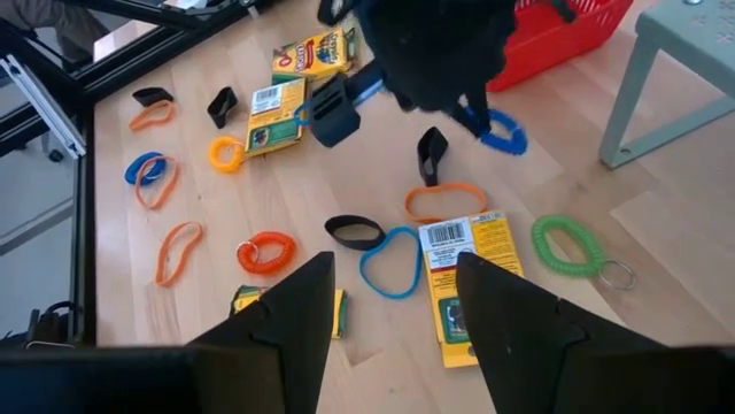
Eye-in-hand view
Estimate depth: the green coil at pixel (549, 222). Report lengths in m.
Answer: 0.296
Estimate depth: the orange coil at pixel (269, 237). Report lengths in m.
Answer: 0.365
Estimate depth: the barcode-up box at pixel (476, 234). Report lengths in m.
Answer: 0.300
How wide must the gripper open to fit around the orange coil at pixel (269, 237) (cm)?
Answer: 5.3
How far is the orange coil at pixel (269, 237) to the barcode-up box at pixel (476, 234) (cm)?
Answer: 19.4
